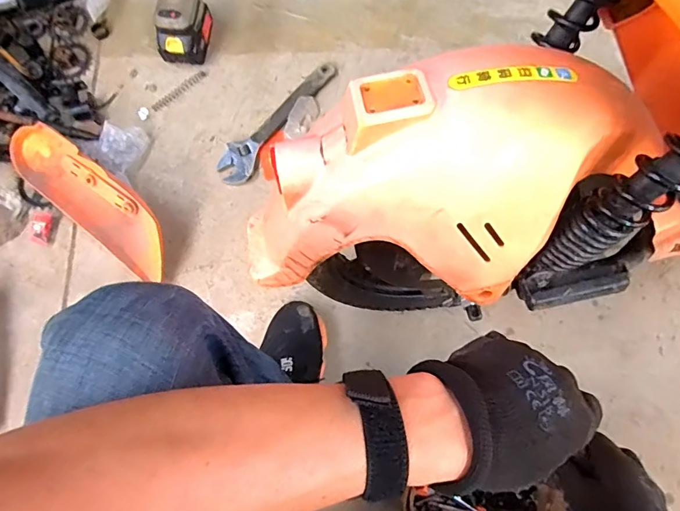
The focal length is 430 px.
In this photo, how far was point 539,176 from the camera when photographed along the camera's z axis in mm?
353

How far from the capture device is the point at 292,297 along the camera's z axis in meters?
0.721

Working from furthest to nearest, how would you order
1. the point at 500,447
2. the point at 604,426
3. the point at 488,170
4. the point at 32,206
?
the point at 32,206 → the point at 604,426 → the point at 488,170 → the point at 500,447

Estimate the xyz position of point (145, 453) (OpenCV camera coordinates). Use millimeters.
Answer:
(-80, 81, 178)

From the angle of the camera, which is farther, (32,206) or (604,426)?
(32,206)

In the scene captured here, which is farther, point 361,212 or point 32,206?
point 32,206

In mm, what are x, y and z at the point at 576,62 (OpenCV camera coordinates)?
(202, -165, 370)

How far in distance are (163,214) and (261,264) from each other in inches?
14.55

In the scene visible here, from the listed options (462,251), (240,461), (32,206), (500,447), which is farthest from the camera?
(32,206)

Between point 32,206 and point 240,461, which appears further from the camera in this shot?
point 32,206

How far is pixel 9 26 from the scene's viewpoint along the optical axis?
0.835 metres

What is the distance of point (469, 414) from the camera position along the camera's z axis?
0.748ft

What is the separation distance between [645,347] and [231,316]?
26.30 inches

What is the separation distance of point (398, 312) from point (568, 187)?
383mm

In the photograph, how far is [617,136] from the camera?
357mm

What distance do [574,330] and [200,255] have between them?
63.0 centimetres

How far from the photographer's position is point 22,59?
818 mm

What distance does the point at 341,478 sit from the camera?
20.3 cm

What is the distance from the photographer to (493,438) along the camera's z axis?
22.6 cm

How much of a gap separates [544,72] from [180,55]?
0.681 m

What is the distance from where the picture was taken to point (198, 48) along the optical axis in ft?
2.625

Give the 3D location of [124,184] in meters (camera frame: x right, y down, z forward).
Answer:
(-0.364, -0.119, 0.733)

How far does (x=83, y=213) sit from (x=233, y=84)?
350 millimetres
